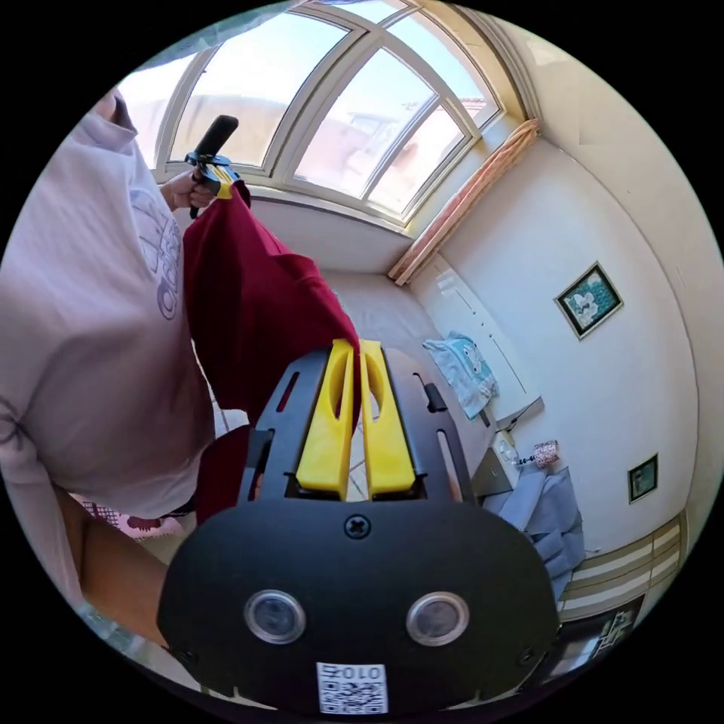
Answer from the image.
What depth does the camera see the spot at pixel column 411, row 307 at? Around 2049 mm.
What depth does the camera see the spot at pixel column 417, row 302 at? Around 2186 mm.
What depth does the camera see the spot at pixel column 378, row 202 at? Around 1477 mm.
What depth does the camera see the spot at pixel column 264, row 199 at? Around 848 mm.
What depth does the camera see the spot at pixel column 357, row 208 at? Around 1363 mm.
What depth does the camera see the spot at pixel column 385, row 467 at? Around 63 mm.
